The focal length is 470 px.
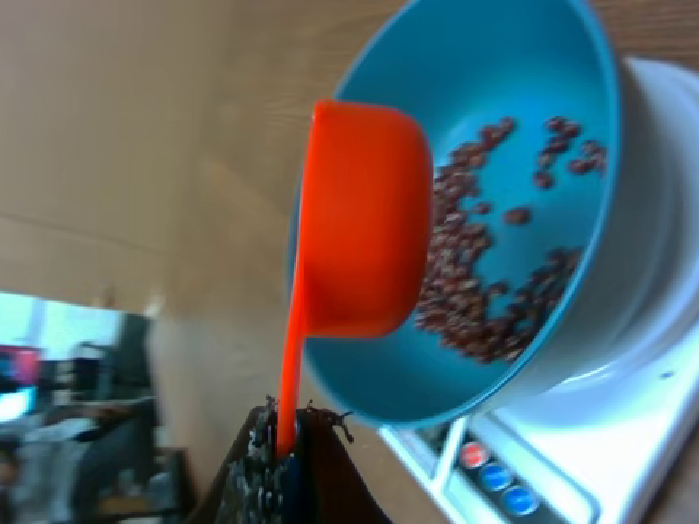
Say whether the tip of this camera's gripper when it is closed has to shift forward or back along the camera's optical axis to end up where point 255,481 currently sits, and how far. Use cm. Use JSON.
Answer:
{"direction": "back", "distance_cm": 3.2}

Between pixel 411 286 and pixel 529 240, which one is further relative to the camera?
pixel 529 240

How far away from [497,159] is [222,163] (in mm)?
605

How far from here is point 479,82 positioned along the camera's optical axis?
22.2cm

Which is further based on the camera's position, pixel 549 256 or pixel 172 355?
pixel 172 355

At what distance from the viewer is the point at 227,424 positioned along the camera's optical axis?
523mm

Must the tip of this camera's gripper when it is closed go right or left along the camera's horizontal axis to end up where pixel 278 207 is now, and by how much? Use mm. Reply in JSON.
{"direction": "left", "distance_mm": 70}

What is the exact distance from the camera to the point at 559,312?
0.383 ft

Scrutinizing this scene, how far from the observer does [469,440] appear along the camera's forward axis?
0.769 ft

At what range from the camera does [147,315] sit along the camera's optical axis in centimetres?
97.0

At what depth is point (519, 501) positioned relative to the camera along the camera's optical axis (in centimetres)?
20.8

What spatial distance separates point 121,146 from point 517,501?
828mm

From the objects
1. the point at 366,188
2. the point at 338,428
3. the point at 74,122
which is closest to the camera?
the point at 366,188

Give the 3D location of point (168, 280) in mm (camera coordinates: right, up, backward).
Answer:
(-357, -36, -900)

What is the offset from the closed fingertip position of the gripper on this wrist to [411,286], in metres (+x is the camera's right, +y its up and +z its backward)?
(0.024, 0.029, -0.016)

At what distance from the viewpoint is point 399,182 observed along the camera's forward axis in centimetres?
10.6

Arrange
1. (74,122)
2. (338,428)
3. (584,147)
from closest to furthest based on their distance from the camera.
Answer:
(584,147), (338,428), (74,122)

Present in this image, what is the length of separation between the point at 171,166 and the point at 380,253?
85.9cm

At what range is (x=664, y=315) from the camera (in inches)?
6.38

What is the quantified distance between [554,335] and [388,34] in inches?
5.88

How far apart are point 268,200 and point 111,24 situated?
0.460 meters

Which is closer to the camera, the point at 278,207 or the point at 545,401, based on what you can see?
the point at 545,401

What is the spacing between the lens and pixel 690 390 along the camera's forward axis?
16.8 centimetres

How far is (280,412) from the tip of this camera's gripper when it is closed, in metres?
0.017

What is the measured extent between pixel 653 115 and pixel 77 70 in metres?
0.827

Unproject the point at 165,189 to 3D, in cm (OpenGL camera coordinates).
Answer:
(-35.6, 13.9, -88.0)

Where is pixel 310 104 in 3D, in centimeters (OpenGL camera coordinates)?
(-4.3, 17.2, -51.3)
